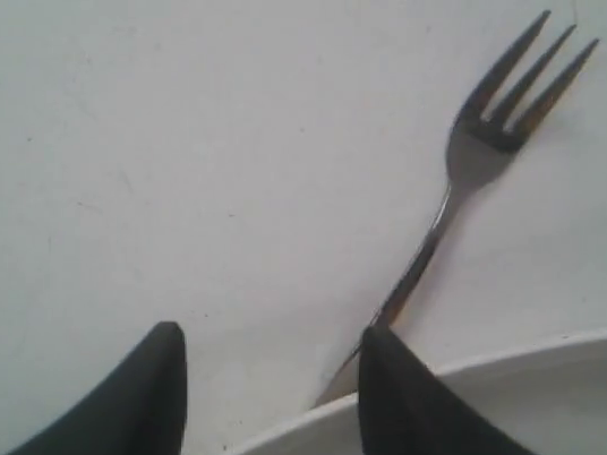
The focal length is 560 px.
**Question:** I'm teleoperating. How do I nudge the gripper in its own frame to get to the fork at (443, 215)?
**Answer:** right 5.2 centimetres, up 2.1 centimetres, forward 6.2 centimetres

